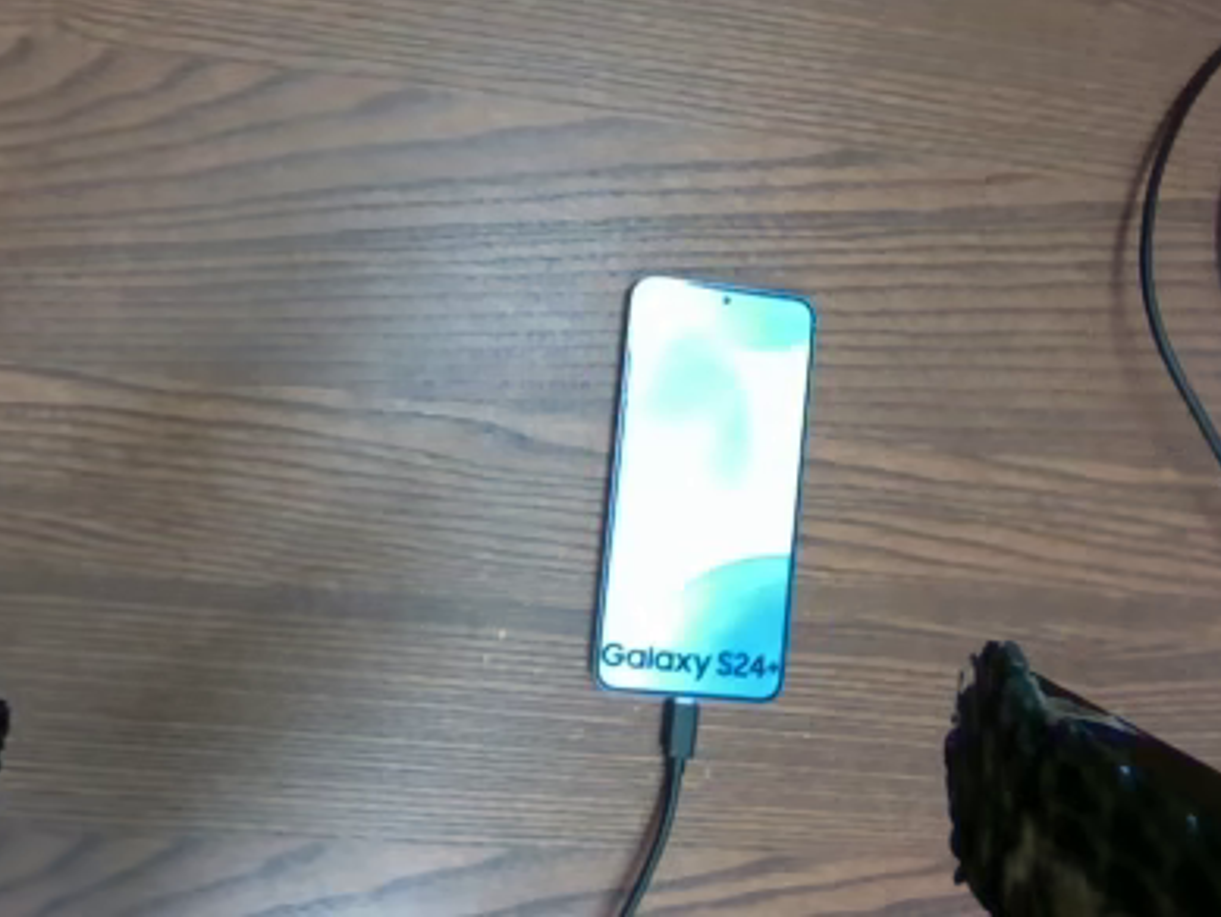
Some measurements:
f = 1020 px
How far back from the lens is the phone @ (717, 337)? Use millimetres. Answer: 400 mm from the camera.
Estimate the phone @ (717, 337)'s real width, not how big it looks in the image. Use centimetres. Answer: Around 7.4 cm, I'd say.
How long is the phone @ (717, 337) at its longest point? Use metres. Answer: It comes to about 0.158 m.
